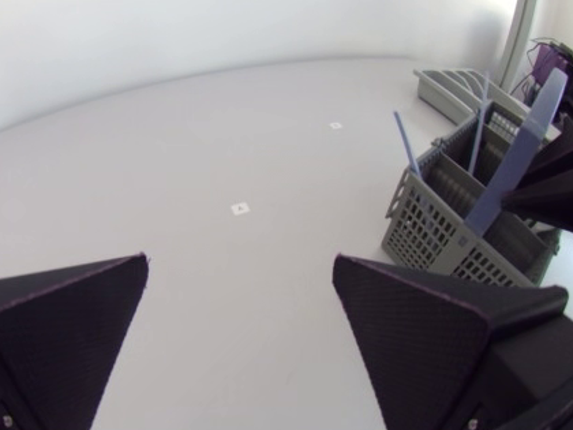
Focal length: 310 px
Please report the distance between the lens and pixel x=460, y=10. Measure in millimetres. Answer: About 779 millimetres
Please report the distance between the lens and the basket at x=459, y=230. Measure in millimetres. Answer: About 226 millimetres
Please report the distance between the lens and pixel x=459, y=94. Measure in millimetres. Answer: About 570 millimetres
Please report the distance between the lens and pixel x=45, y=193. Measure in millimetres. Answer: About 323 millimetres
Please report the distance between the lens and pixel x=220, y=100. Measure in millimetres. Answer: About 504 millimetres
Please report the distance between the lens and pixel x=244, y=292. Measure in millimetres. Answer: About 279 millimetres
